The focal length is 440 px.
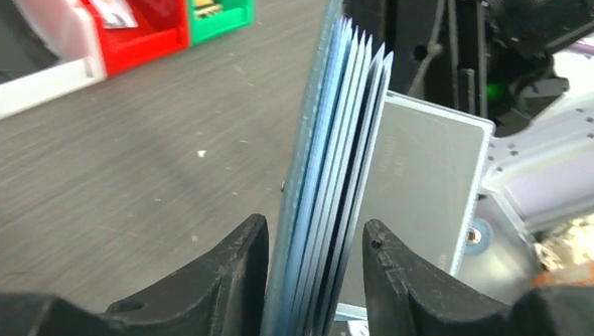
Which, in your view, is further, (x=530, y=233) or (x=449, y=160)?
(x=530, y=233)

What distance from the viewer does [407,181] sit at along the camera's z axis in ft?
0.564

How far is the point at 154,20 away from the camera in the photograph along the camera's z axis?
21.58 inches

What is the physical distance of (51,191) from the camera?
0.423 m

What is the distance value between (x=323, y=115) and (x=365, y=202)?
0.231 feet

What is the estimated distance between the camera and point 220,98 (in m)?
0.579

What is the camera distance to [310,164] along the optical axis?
109mm

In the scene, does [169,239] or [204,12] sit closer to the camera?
[169,239]

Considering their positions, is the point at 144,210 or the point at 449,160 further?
the point at 144,210

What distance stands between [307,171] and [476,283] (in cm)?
72.6

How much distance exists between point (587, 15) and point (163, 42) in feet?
1.405

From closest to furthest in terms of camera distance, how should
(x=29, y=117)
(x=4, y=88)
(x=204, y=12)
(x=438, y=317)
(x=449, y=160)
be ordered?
(x=438, y=317) < (x=449, y=160) < (x=4, y=88) < (x=29, y=117) < (x=204, y=12)

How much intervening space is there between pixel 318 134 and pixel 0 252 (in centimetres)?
38.5

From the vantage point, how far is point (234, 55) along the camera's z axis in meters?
0.623

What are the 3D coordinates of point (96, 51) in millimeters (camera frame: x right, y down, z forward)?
(-201, -117, 446)

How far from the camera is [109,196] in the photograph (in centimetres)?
45.0

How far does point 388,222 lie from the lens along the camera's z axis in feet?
0.560

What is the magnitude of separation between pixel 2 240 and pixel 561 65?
0.490 metres

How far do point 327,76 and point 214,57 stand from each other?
0.523 meters

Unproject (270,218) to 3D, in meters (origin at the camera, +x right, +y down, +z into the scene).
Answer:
(-0.033, 0.064, 0.552)

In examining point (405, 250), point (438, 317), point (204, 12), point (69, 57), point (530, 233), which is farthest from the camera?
point (530, 233)

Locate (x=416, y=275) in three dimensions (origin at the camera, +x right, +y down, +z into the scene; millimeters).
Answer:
(25, 22, 90)

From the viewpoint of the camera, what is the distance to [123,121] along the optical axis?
49.2cm
